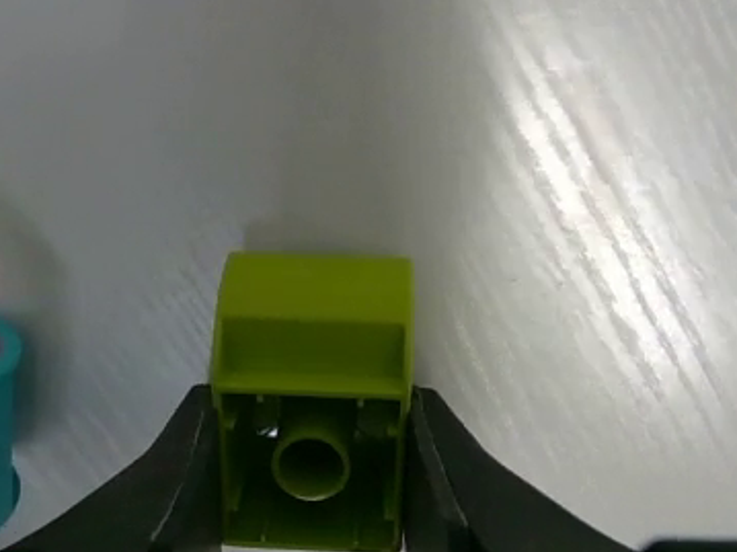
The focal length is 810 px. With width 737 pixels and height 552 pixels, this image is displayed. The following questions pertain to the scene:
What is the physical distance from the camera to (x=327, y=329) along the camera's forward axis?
0.125m

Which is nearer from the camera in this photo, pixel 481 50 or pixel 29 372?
pixel 481 50

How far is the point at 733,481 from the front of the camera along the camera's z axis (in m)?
0.153

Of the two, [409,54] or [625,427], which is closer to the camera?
[409,54]

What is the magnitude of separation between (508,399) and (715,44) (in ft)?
0.224

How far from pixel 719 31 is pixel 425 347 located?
0.070m

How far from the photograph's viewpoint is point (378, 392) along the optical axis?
0.123 meters

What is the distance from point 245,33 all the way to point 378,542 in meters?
0.086

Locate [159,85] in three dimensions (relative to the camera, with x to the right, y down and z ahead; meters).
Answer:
(-0.035, -0.031, 0.132)

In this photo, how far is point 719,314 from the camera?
0.142 metres

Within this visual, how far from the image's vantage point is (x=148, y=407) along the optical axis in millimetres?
152

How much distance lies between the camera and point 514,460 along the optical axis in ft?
0.503

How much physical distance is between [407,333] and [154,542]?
0.056m

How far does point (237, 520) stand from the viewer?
0.132 m

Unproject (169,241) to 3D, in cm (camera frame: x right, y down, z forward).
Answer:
(-3.5, -0.6, 14.1)

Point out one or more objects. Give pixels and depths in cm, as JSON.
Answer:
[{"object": "yellow-green brick", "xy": [313, 372], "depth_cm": 12.7}]

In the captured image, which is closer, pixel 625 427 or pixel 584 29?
pixel 584 29

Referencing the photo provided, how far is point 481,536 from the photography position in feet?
0.266
